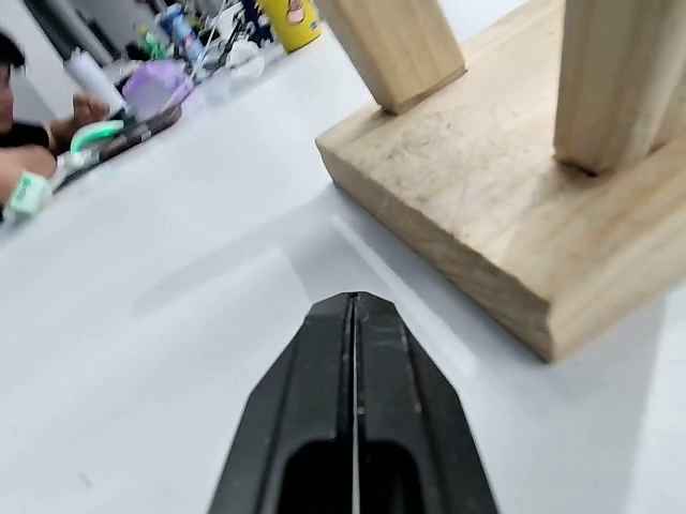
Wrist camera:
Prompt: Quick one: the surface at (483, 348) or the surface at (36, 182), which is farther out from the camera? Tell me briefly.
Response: The surface at (36, 182), it's more distant.

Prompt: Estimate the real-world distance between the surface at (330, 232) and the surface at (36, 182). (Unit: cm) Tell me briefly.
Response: They're about 58.0 centimeters apart.

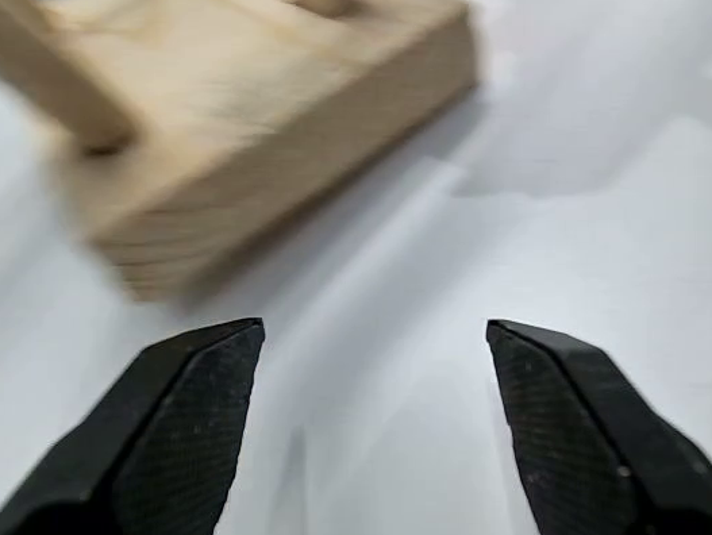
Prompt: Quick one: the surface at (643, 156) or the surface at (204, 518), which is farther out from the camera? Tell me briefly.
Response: The surface at (643, 156), it's more distant.

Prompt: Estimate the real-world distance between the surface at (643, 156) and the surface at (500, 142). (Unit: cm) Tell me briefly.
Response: They're about 4.6 centimeters apart.

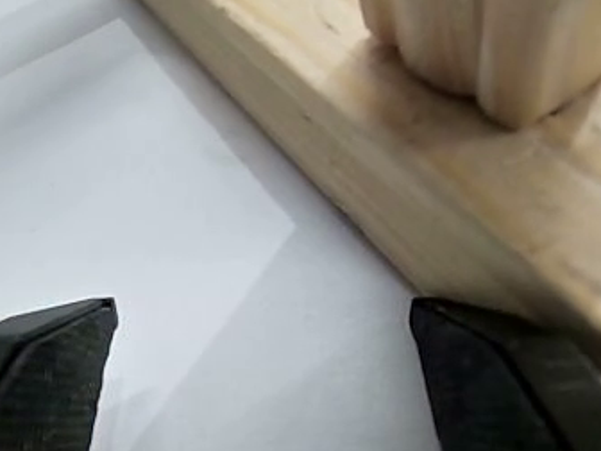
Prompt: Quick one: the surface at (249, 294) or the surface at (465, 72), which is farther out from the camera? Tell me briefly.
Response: The surface at (249, 294), it's more distant.

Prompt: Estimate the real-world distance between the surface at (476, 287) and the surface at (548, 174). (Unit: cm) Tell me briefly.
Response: They're about 1.9 centimeters apart.

